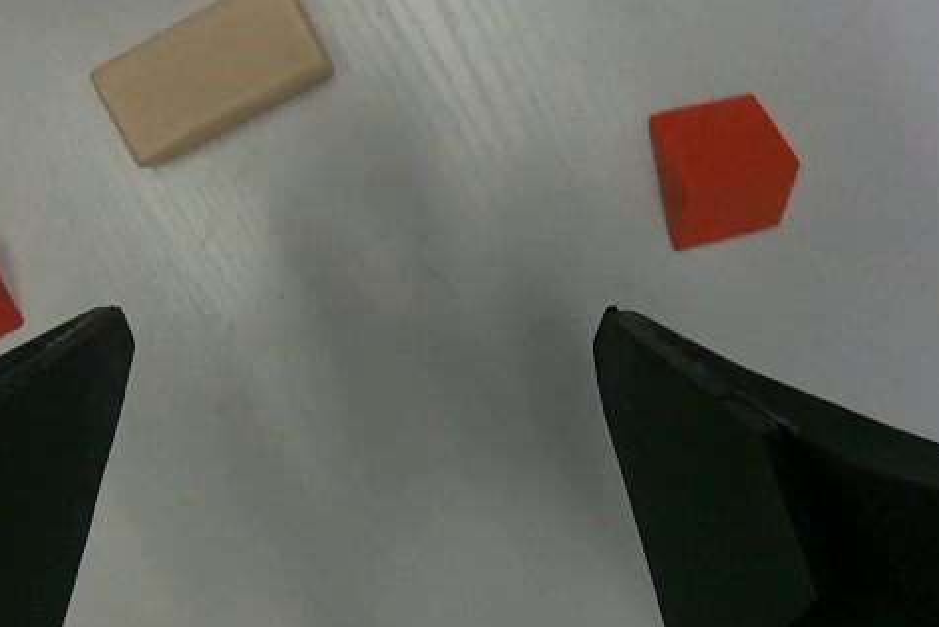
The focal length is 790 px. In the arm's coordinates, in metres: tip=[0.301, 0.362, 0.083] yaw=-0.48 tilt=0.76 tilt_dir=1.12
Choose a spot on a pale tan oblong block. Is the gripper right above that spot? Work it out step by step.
Pale tan oblong block: pixel (251, 50)
Where the gripper would land: (368, 264)
Gap right in the image ≈ -0.030 m
Gap up in the image ≈ 0.058 m
Image right, in the arm's axes = (cos(yaw), sin(yaw)) = (cos(-0.48), sin(-0.48)) = (0.887, -0.462)
Image up, in the arm's axes = (-sin(yaw), cos(yaw)) = (0.462, 0.887)
Move = gap right · image right + gap up · image up = -0.030 · (0.887, -0.462) + 0.058 · (0.462, 0.887) = (0.000, 0.065) m
Goal = tip + move = (0.301, 0.362) + (0.000, 0.065) = (0.301, 0.427) m
Length of the move = √(0.000² + 0.065²) = 0.065 m
Lined up (within 0.02 m)? 0.065 ≥ 0.02, so no
